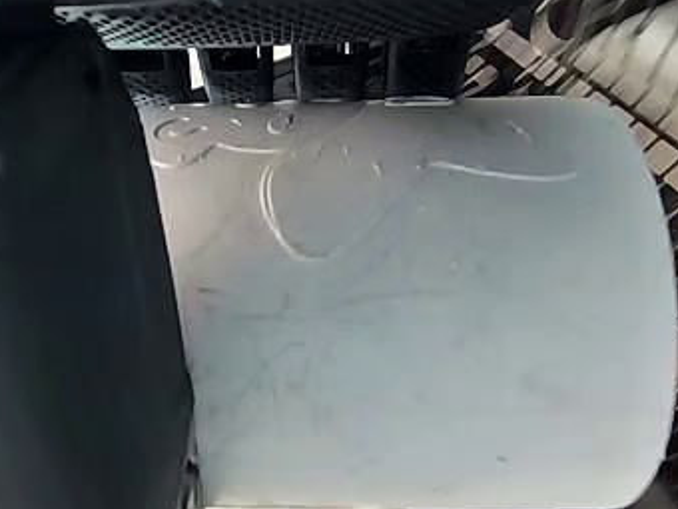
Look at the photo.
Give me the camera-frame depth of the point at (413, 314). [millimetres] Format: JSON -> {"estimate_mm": 78}
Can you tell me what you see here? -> I see a pale grey-white surface with curved light lines on it, a large dark shape on the left, black textured parts along the top and a brownish grid-like pattern at the upper right.
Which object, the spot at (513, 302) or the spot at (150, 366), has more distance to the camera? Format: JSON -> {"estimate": "spot at (513, 302)"}
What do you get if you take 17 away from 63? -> Taking 17 away from 63 leaves 46.
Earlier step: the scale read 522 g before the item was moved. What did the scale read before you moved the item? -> The scale read 522 g.
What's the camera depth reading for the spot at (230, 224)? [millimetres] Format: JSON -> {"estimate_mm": 80}
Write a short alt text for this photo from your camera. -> A pale, smooth panel with rounded corners sits beside dark textured parts.
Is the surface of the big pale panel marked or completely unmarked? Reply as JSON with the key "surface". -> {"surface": "marked"}
